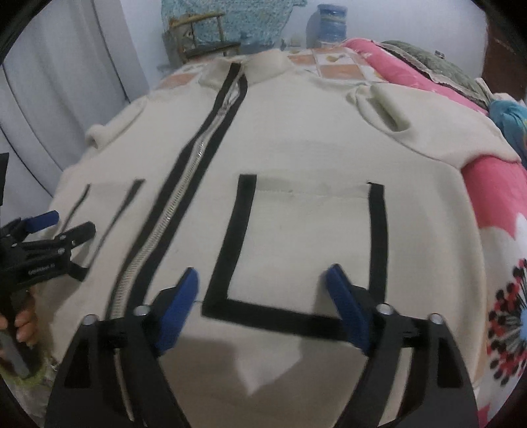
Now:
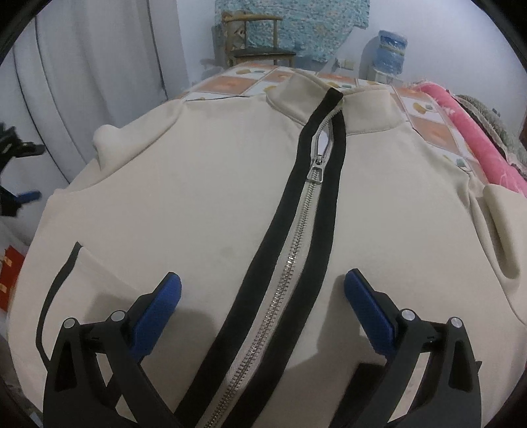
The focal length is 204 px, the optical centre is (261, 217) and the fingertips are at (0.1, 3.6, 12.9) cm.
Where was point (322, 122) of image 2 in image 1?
[232, 84]
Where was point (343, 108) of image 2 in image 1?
[245, 72]
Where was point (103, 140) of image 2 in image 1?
[95, 131]
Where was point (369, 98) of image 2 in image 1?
[262, 60]
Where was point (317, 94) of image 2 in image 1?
[225, 69]
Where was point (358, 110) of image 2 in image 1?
[254, 69]
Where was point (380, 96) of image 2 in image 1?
[271, 56]
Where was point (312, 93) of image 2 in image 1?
[223, 69]
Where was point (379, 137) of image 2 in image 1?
[272, 81]
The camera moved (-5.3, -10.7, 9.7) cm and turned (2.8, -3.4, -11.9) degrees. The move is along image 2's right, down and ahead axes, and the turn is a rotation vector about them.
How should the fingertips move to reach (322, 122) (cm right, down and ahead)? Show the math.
In image 1: (232, 84)
Lens distortion: too large to triangulate
Depth by eye ≈ 19.5 cm
Right of the camera ≈ 6.6 cm
Down from the camera ≈ -10.3 cm
Offset = (right, down, depth) - fingertips = (6.6, -10.3, 19.5) - (0.1, 3.6, 12.9) = (6.5, -13.9, 6.6) cm
Would closing now pinch that exact spot? no
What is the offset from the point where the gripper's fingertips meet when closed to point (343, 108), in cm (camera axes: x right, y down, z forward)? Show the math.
In image 1: (245, 72)
Lens distortion: too large to triangulate
Depth by eye ≈ 18.9 cm
Right of the camera ≈ 9.1 cm
Down from the camera ≈ -12.1 cm
Offset = (right, down, depth) - fingertips = (9.1, -12.1, 18.9) - (0.1, 3.6, 12.9) = (9.0, -15.7, 6.0) cm
Would closing now pinch that exact spot? no
